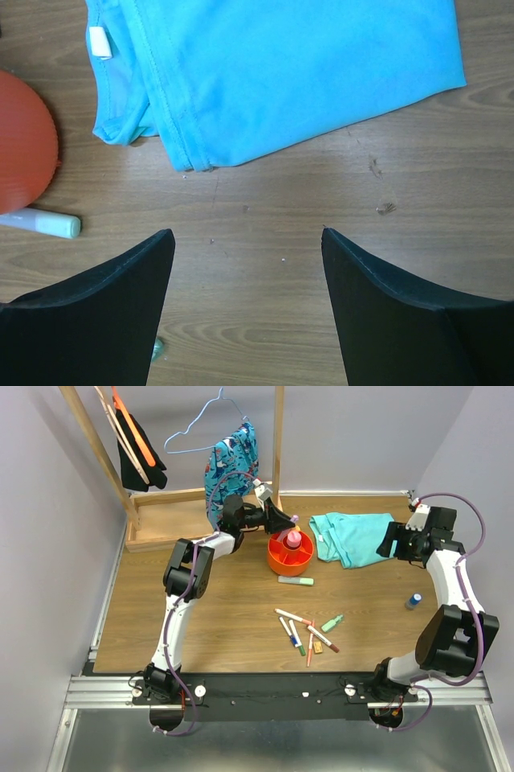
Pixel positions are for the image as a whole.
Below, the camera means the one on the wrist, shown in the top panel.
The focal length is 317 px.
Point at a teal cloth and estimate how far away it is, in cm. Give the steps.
Pixel: (273, 72)
Opposite edges: (96, 85), (464, 85)
Size in the image = 464 - 96 = 368 px
Physical size ≈ 32.9 cm
Distance from the camera = focal length · physical size / size in the image = 317 · 32.9 / 368 = 28.3 cm
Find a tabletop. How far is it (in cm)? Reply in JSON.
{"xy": [266, 274], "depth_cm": 30.0}
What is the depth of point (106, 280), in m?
0.088
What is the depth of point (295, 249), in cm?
29.2
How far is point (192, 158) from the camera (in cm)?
27.9
